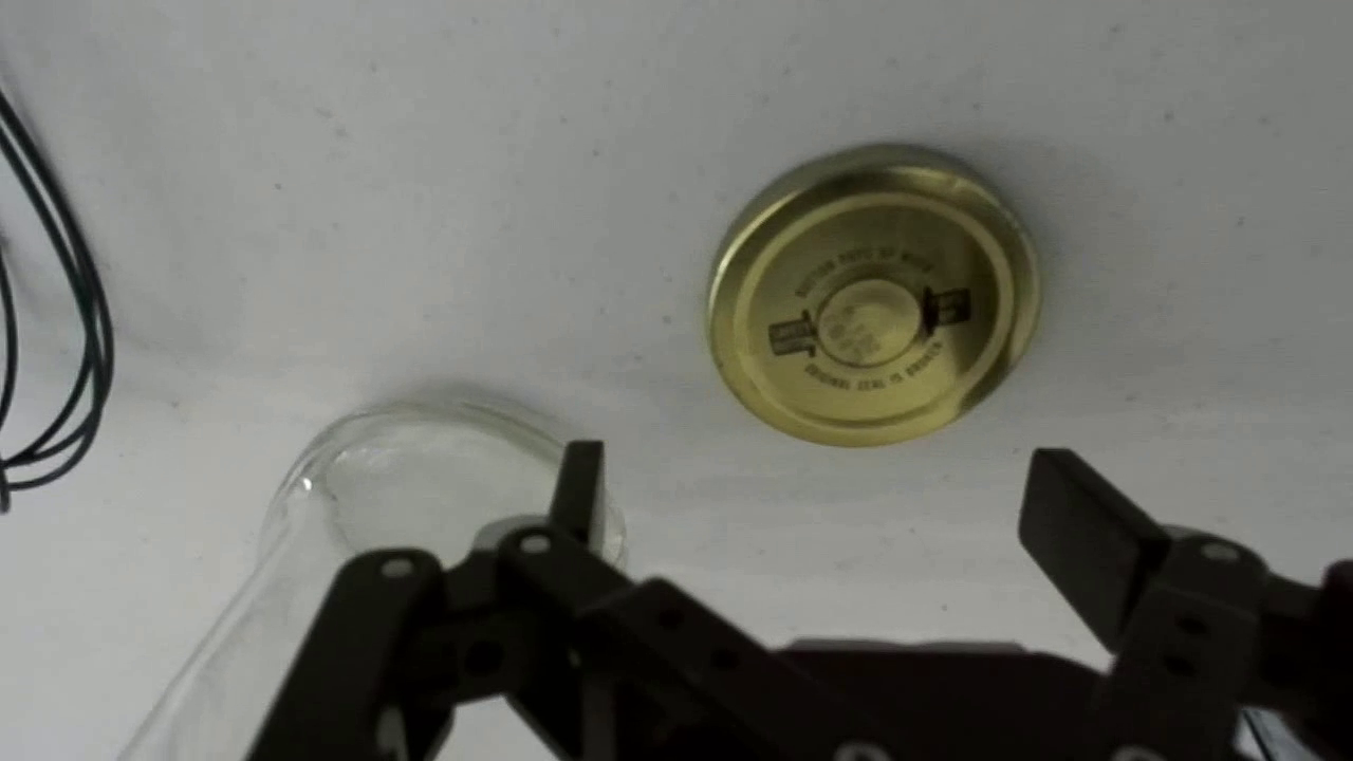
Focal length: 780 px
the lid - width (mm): 67
